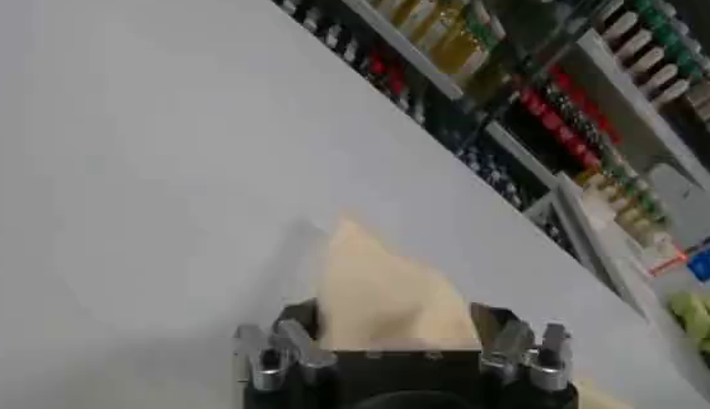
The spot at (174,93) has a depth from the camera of 0.259m.
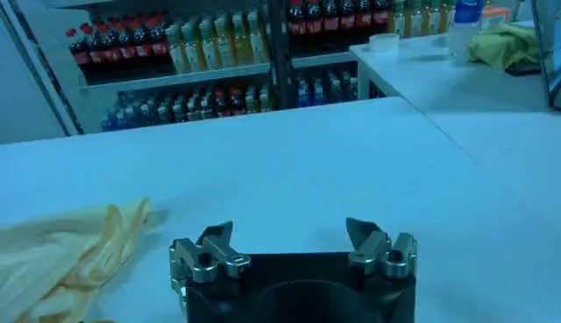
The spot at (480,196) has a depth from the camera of 0.353m.
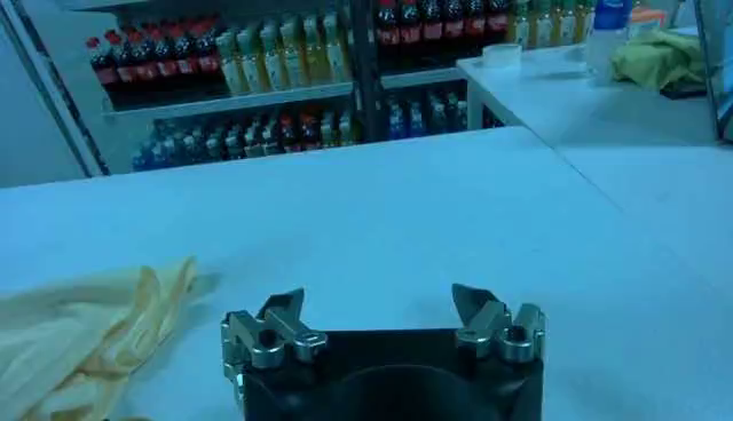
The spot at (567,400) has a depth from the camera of 0.269m.
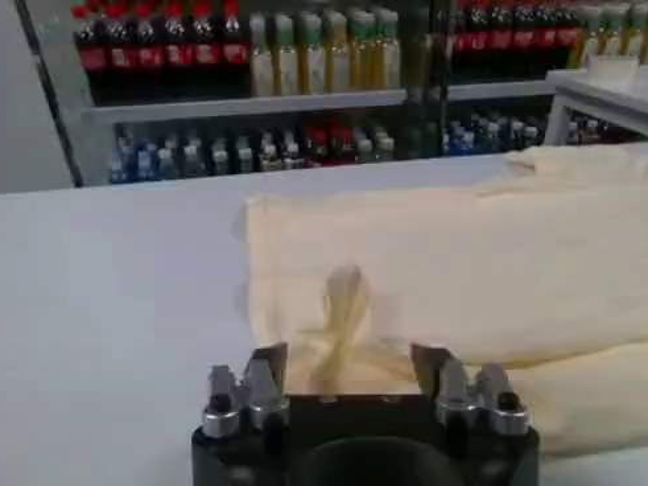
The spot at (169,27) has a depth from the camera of 1.131m.
